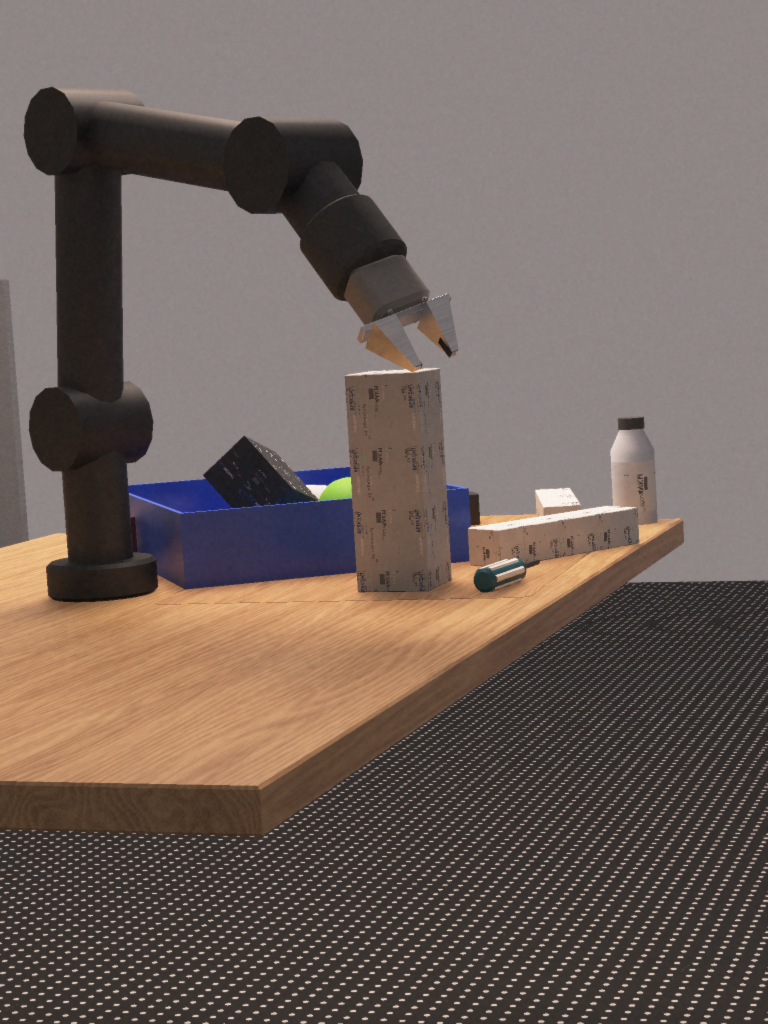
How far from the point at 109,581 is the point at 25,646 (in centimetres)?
25.6

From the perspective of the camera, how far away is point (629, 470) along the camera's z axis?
7.787 ft

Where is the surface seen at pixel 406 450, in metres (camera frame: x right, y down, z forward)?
(0.021, -0.057, 1.930)

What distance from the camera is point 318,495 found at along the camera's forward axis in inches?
93.83

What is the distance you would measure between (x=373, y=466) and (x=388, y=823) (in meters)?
2.014

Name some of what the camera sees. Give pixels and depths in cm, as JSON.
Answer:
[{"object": "bottle", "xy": [634, 470], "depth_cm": 237.3}]

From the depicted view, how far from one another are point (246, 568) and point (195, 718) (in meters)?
0.679

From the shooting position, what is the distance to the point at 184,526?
2051 millimetres

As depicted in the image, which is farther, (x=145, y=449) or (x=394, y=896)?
(x=394, y=896)

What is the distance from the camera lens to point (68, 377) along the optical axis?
79.08 inches

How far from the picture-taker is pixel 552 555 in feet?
6.964

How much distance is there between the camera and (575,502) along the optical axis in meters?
2.289

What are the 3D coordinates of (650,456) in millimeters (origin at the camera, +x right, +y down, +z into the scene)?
(302, -63, 2379)

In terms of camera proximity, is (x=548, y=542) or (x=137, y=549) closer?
(x=548, y=542)

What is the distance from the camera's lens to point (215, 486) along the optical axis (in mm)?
2203

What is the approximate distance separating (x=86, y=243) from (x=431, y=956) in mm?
1451

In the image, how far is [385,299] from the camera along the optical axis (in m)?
1.720

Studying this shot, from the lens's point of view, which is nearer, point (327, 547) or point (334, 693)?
point (334, 693)
